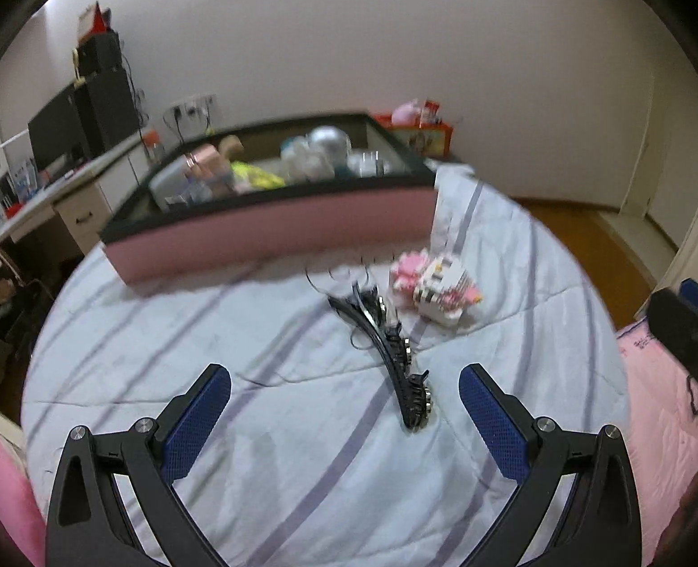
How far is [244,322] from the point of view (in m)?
0.163

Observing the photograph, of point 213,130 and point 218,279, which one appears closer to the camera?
point 218,279

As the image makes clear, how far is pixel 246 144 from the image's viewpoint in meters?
0.333

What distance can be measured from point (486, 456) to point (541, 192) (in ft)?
7.035

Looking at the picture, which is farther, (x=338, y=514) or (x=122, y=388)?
(x=122, y=388)

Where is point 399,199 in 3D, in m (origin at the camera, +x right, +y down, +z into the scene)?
(0.037, -0.060, 0.191)

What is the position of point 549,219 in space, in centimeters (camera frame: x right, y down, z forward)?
(142.0, -45.7, 154.2)

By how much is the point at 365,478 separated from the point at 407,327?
0.288 ft

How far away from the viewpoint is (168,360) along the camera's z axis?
14.2cm

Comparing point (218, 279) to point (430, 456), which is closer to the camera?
point (430, 456)

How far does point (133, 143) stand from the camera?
808 mm

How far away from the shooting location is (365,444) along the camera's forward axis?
11.3cm

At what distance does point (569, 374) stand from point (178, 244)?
0.286 meters

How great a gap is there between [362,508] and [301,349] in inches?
3.60

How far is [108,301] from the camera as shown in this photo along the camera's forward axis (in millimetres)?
176

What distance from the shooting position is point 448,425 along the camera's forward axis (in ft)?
0.379

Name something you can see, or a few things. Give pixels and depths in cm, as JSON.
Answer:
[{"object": "round table", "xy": [269, 440], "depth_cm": 11.4}]

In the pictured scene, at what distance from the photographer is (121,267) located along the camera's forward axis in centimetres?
18.1
